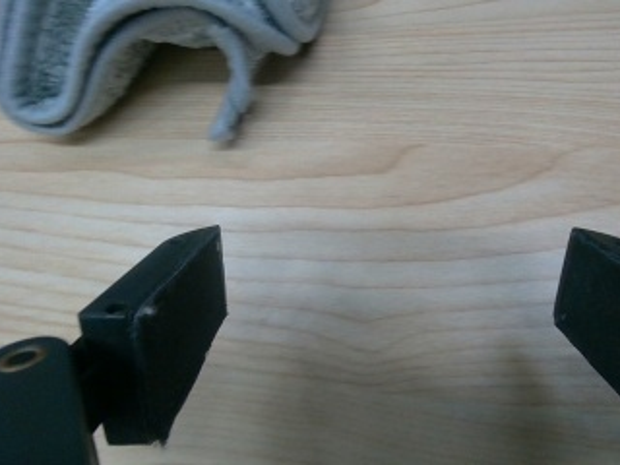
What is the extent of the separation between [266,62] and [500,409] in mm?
159

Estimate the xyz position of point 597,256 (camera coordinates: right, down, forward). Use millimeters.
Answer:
(56, 5, 77)

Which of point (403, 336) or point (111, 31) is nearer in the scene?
point (403, 336)

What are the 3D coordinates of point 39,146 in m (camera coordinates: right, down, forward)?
(-0.109, -0.035, 0.180)

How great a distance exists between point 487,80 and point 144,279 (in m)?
0.145

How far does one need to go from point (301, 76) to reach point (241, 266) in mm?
88

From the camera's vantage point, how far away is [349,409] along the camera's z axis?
0.353 ft

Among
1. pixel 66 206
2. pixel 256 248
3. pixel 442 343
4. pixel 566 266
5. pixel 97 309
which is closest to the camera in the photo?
pixel 97 309

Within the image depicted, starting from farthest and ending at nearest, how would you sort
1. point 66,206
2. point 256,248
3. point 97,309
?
point 66,206 > point 256,248 > point 97,309

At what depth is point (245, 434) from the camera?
0.359 feet

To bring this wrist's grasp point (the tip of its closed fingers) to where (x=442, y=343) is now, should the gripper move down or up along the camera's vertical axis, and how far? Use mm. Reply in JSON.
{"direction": "down", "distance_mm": 24}

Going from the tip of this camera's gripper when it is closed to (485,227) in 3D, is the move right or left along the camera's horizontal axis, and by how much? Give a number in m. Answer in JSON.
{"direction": "right", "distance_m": 0.035}

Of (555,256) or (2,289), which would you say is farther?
(2,289)

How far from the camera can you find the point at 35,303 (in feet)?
0.462

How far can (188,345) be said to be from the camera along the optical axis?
0.080 metres

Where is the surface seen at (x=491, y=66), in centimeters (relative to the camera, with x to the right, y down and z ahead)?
(7.2, -6.6, 16.1)

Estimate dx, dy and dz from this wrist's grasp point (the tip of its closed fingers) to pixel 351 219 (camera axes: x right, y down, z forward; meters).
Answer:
(-0.005, -0.010, 0.025)

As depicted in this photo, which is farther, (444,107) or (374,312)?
(444,107)

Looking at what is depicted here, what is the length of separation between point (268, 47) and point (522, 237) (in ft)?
0.365

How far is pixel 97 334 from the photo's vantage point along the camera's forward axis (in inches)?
2.58

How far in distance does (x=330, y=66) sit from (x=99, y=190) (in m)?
0.102

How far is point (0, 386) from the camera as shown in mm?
58

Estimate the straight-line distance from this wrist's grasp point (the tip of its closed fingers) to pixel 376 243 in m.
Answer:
0.019

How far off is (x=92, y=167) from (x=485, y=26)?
0.171 m

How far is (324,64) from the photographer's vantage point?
0.178 m

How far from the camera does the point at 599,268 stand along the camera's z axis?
77 millimetres

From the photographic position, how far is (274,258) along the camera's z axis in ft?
0.438
